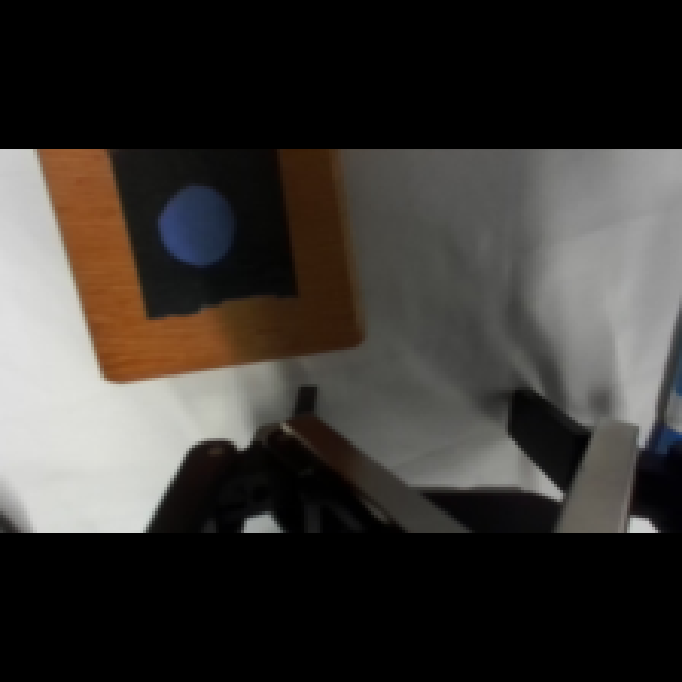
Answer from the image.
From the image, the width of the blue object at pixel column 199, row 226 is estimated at 22 millimeters.
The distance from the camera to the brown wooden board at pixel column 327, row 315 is 111 millimeters.
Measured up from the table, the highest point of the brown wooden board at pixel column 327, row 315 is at 37 millimeters.
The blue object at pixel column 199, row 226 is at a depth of 108 millimeters.
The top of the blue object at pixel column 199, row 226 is 36 millimeters above the table.
